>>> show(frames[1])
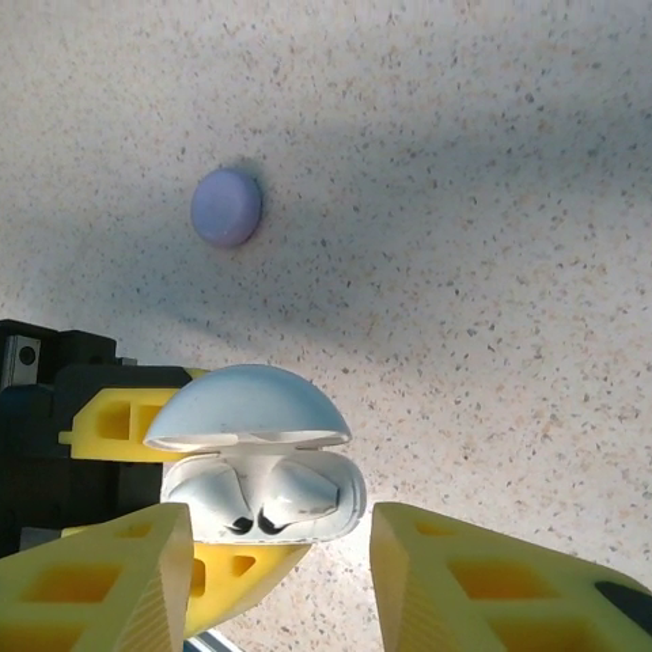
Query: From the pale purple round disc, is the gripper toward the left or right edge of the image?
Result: Right.
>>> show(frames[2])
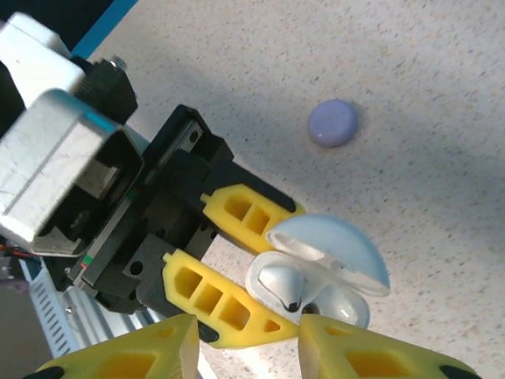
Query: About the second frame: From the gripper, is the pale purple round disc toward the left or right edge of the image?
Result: Right.
